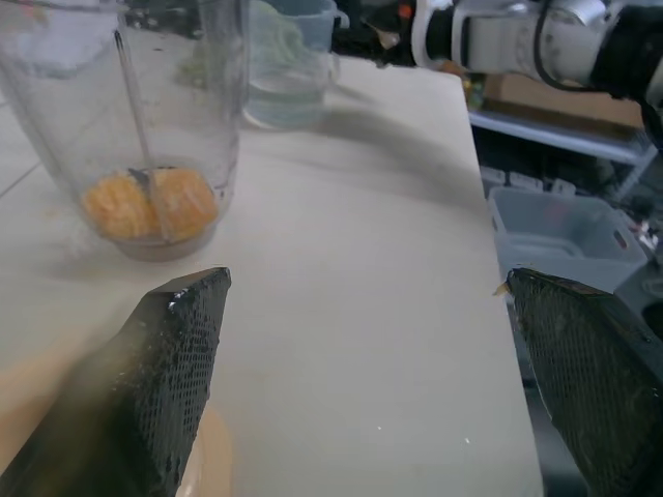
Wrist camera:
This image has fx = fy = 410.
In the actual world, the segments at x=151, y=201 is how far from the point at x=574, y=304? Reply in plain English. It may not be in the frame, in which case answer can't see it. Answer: Measured in 3D, the distance from the segments at x=151, y=201 to the point at x=574, y=304 is 0.219 m.
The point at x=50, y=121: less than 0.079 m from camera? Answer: no
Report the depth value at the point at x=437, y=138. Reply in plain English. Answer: From the lens, the point at x=437, y=138 is about 0.457 m away.
